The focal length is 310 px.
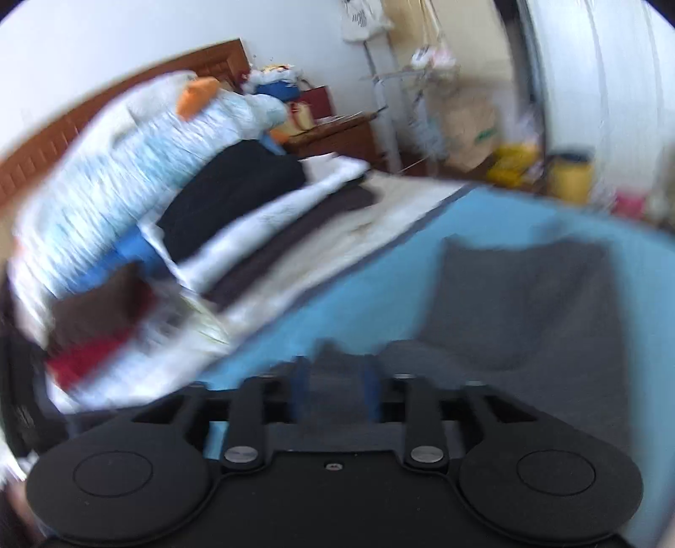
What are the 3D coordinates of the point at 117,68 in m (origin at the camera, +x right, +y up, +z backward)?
(-0.848, 0.887, -0.770)

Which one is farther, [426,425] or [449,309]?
[449,309]

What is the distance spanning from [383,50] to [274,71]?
1.03 metres

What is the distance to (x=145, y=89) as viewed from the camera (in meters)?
0.68

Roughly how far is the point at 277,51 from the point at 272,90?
15.94 inches

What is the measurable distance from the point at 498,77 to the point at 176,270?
1848 millimetres

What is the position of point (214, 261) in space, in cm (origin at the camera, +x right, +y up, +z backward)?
(-15.4, 4.1, -39.0)

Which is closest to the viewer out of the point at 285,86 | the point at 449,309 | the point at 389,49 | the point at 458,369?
the point at 458,369

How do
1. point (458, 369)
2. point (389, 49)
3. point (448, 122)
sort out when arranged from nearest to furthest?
point (458, 369), point (448, 122), point (389, 49)

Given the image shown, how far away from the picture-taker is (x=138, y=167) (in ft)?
1.77

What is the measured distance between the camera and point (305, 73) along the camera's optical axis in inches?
52.16

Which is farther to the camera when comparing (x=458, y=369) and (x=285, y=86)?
(x=285, y=86)

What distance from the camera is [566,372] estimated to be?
22.1 cm

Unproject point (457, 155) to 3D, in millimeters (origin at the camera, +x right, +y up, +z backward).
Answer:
(621, 681, -1359)

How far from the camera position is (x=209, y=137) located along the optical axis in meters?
0.59

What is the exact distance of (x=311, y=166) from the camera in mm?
481

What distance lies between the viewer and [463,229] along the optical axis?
47.4 centimetres

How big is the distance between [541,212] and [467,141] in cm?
104.3

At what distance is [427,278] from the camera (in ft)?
1.34

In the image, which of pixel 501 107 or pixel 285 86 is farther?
pixel 501 107

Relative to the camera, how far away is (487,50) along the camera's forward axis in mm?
1187

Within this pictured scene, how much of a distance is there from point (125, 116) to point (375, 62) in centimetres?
155.4

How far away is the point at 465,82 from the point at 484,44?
0.30 m
